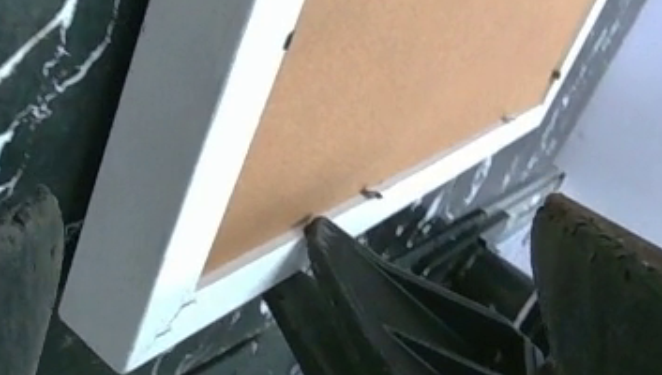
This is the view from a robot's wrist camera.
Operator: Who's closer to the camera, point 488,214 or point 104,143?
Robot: point 104,143
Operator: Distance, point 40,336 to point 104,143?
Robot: approx. 6.8 cm
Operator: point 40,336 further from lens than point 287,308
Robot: no
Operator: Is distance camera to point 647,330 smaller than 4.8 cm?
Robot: no
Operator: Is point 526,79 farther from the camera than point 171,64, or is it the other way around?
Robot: point 526,79
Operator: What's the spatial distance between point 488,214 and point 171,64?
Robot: approx. 51.5 cm
